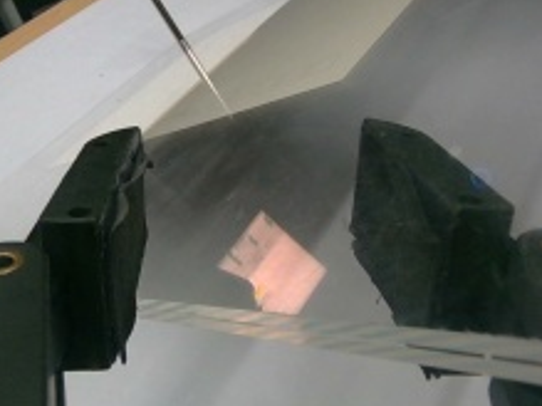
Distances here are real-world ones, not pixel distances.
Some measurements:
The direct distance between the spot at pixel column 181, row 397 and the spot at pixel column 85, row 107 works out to 23.3 centimeters.
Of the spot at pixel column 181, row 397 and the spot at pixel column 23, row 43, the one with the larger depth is the spot at pixel column 23, row 43.
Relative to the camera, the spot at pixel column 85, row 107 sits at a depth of 35.7 centimeters.
